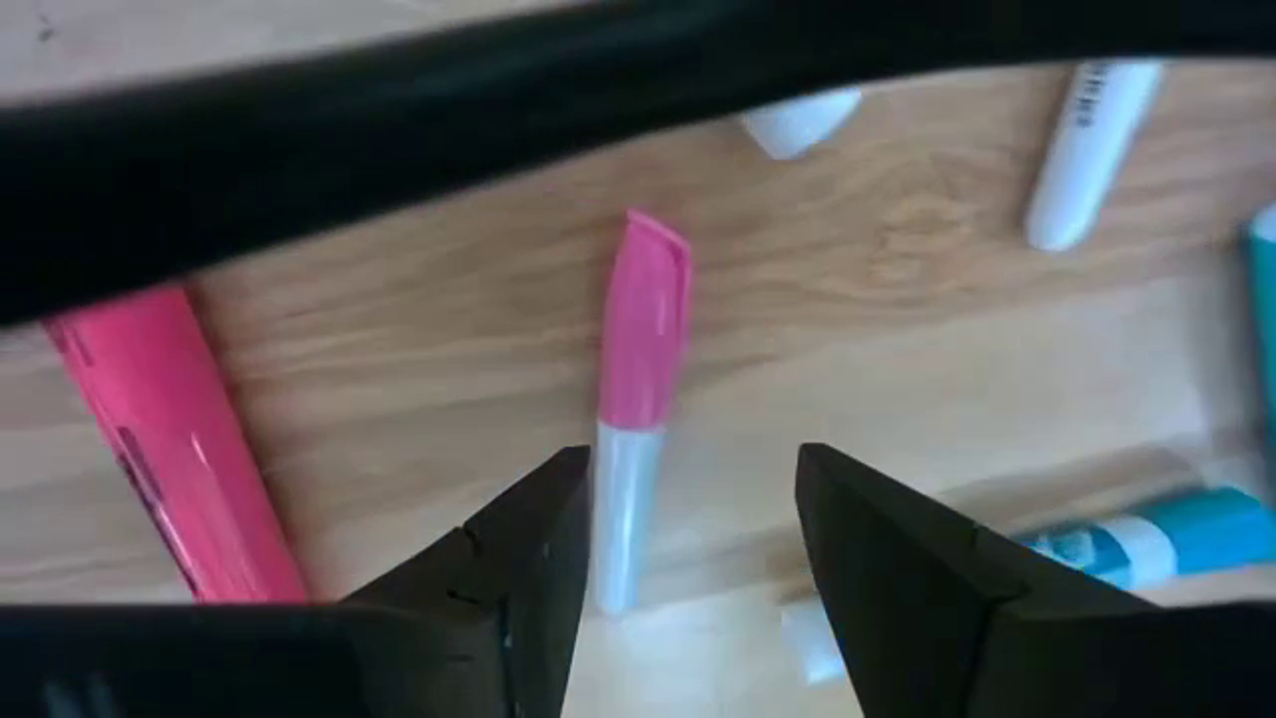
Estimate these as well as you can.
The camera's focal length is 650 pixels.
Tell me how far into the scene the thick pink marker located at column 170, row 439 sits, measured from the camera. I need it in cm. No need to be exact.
about 10 cm

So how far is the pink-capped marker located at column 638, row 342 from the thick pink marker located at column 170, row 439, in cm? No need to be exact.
about 8 cm

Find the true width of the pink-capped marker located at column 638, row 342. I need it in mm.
about 13 mm

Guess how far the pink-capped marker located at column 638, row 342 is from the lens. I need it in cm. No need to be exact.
about 12 cm

